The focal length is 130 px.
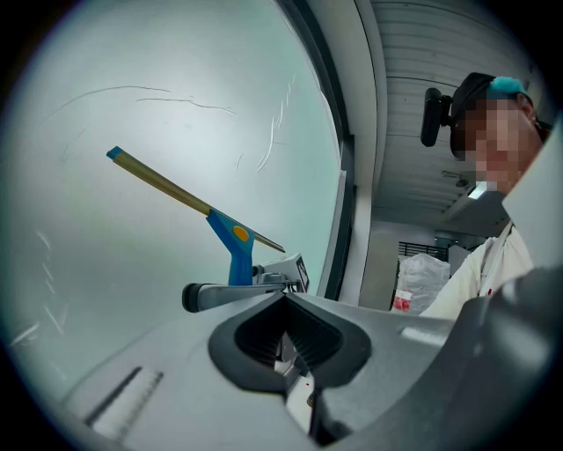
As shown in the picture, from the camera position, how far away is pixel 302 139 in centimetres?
38.8

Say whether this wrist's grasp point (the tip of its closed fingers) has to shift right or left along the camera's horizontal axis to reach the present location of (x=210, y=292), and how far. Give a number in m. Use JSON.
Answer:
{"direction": "left", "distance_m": 0.068}

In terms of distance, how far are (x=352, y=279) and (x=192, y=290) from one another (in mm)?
1889

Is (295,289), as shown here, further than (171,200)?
Yes

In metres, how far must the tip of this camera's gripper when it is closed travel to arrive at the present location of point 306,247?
0.430

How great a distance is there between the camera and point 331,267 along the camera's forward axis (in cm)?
87.5

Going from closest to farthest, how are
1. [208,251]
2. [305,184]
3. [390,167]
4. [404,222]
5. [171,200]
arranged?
1. [171,200]
2. [208,251]
3. [305,184]
4. [390,167]
5. [404,222]

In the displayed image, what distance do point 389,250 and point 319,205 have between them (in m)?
1.511

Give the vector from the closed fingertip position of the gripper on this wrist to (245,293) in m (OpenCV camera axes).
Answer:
(-0.044, 0.013, 0.007)

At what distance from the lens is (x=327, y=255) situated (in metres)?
0.894

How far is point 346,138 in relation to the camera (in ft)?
3.915

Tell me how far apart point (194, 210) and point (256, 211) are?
120 mm

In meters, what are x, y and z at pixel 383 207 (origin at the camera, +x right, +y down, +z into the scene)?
(2.278, -0.409, 2.590)

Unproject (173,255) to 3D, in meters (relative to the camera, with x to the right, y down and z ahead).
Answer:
(-0.134, 0.037, 0.132)

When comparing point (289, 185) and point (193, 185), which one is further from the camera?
point (289, 185)

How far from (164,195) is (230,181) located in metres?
0.099

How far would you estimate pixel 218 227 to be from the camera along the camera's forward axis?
155mm

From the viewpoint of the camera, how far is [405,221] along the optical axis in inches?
107.04

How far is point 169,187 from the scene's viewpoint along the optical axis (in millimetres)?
113

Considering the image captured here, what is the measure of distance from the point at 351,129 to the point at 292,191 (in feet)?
4.467

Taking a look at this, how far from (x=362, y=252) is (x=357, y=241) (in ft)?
0.534

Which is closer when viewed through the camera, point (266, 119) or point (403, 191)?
point (266, 119)

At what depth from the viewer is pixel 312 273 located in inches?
26.29

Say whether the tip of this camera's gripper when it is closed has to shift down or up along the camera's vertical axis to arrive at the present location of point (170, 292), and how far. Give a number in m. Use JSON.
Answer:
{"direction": "down", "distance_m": 0.032}

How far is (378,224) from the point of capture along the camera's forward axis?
314.4 centimetres

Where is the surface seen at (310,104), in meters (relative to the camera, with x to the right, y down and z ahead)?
(0.113, -0.493, 0.421)

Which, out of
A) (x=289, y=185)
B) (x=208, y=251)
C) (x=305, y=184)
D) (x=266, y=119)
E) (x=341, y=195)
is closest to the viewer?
(x=208, y=251)
